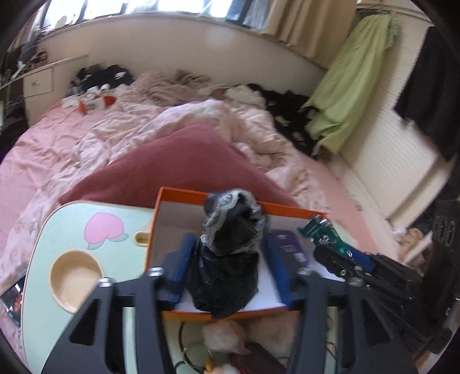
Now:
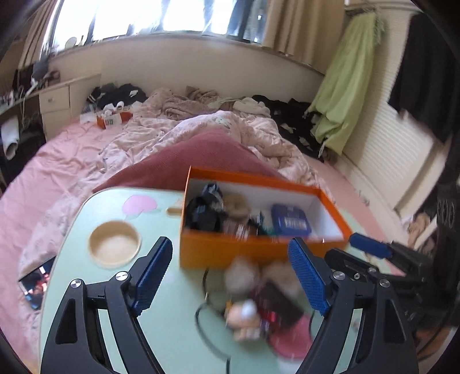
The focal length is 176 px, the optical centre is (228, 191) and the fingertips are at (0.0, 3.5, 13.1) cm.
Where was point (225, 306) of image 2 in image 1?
[204, 367]
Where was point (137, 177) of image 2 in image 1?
[103, 187]
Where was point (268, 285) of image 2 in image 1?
[254, 350]
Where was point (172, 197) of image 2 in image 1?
[143, 218]
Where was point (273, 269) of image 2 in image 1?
[261, 324]
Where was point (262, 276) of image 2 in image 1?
[247, 336]
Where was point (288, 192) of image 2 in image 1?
[284, 215]
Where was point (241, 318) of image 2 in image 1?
out of view
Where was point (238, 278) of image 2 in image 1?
[220, 342]
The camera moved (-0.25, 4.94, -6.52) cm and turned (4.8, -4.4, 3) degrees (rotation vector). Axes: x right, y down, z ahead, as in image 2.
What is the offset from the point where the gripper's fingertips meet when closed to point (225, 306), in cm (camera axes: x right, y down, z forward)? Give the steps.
Same point in image 1: (204, 367)
Lens distortion: too large to triangulate
Depth ≈ 16.2 cm
Right of the camera ≈ -0.3 cm
Down from the camera ≈ 12.4 cm
From the fingertips = (right, down, depth) − fingertips = (-0.3, 12.4, 16.2) − (0.0, 3.5, 13.1) = (-0.3, 8.9, 3.1) cm
Between the fingers? no
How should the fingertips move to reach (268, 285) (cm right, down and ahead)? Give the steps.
Same point in image 1: (254, 350)
Lens distortion: too large to triangulate
Depth ≈ 15.6 cm
Right of the camera ≈ 4.0 cm
Down from the camera ≈ 9.4 cm
From the fingertips = (right, down, depth) − fingertips = (4.0, 9.4, 15.6) − (0.0, 3.5, 13.1) = (4.0, 5.9, 2.5) cm
Between the fingers? no
